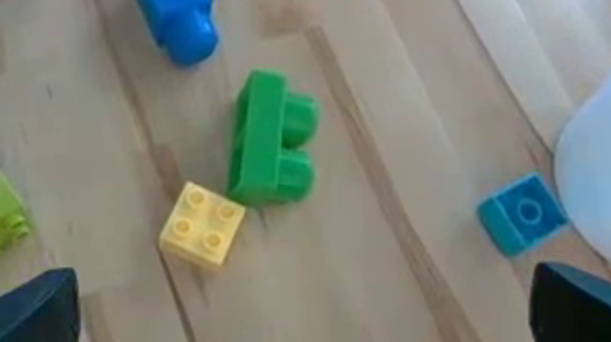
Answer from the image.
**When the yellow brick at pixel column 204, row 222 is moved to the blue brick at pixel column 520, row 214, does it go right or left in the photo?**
Right

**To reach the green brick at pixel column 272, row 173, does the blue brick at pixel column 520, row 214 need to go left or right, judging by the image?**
Left

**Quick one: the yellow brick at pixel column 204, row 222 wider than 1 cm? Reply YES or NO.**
YES

